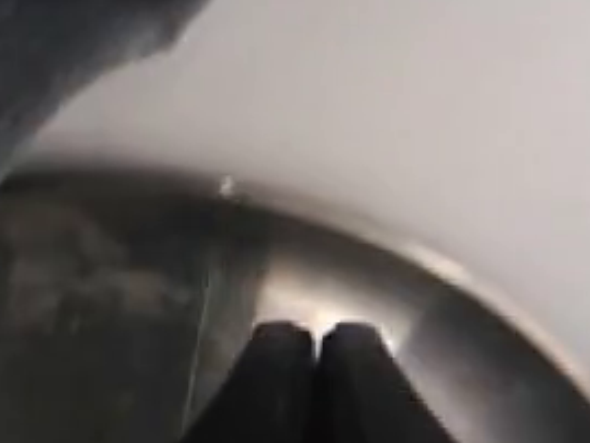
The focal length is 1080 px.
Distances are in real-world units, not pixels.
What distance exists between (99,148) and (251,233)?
0.125 ft

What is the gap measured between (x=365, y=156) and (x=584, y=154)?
1.99 inches

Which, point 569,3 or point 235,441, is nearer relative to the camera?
point 235,441

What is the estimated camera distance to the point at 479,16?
238mm

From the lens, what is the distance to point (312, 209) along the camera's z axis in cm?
23.5

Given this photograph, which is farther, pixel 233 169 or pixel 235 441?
pixel 233 169

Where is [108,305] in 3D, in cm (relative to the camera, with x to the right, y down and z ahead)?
(-4.1, 1.8, 23.9)

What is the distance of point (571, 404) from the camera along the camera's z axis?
0.242m

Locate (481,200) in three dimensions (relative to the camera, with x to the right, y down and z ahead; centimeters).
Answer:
(4.3, -0.5, 24.6)

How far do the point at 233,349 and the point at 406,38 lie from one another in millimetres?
80

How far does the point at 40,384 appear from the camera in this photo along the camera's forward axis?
242 millimetres

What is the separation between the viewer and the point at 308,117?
23.9 centimetres

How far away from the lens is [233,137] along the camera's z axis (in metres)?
0.239

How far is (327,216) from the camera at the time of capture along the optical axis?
9.22 inches

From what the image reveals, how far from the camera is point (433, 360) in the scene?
9.61 inches

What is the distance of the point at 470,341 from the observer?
24.2 centimetres

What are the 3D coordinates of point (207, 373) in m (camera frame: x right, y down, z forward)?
(-0.020, 0.034, 0.245)

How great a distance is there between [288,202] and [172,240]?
0.027 m

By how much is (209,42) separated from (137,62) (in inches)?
0.64

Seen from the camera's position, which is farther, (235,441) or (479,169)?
(479,169)

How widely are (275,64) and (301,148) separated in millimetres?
19
